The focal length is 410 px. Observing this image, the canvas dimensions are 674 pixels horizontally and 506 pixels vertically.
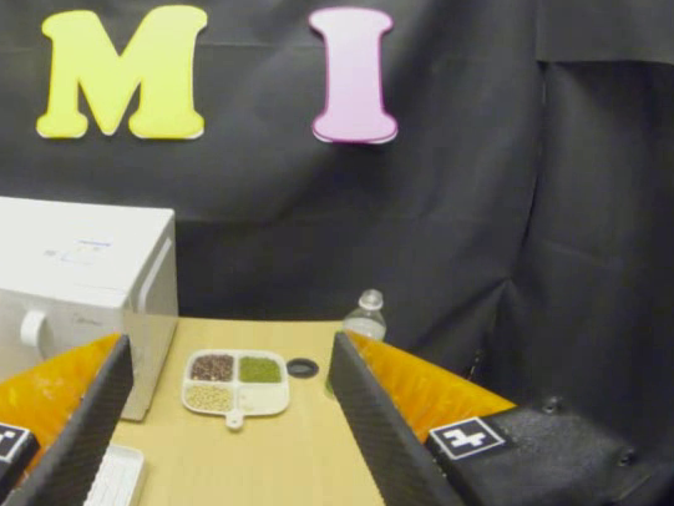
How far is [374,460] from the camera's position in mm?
107

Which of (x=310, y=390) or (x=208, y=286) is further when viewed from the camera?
(x=208, y=286)

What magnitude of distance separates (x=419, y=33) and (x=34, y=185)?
0.905 metres

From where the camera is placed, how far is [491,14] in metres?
0.708

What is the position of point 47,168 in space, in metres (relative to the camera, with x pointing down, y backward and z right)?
(-0.186, -0.660, -0.598)

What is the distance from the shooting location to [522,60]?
75.7cm

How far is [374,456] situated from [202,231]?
2.499 feet

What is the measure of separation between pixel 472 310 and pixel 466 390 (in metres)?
0.947

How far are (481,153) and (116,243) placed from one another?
74.3cm

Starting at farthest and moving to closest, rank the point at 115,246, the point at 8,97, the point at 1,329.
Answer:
the point at 8,97 > the point at 115,246 > the point at 1,329

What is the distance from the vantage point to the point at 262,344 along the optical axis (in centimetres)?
72.8

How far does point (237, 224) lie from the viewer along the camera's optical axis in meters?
0.806

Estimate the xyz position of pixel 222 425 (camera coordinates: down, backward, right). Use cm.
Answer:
(29.0, -51.8, -14.3)

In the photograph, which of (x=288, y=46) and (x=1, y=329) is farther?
(x=288, y=46)

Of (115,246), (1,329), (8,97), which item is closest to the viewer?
(1,329)

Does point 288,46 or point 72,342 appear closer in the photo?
point 72,342

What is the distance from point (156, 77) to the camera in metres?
0.667

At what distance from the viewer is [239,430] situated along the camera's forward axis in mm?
516

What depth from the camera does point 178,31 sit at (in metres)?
0.640

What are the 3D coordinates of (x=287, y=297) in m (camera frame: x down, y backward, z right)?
(0.114, -0.896, -0.108)

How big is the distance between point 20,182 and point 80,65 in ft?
1.071

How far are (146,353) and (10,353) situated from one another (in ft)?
0.608

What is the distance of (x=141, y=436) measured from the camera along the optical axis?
454 mm
